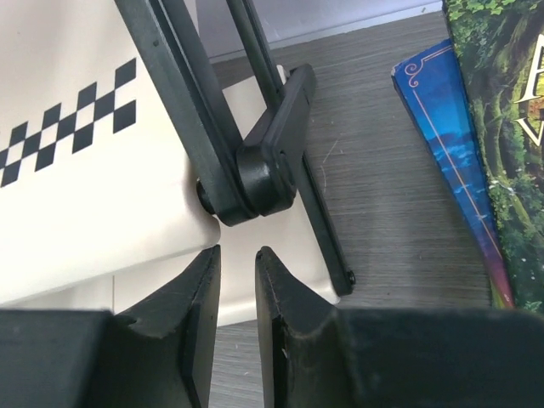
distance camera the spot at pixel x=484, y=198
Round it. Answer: Looks like 19 centimetres.
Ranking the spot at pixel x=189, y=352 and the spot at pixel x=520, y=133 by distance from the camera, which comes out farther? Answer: The spot at pixel x=520, y=133 sits farther back.
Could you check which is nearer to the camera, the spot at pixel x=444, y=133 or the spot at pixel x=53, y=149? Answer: The spot at pixel x=53, y=149 is closer.
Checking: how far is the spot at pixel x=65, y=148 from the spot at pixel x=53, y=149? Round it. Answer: Straight line: 1 centimetre.
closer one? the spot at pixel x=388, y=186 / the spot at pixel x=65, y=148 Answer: The spot at pixel x=65, y=148 is in front.
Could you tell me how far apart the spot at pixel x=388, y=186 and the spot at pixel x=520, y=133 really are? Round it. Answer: It comes to 15 centimetres.
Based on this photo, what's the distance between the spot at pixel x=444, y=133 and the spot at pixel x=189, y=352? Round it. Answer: It comes to 19 centimetres.
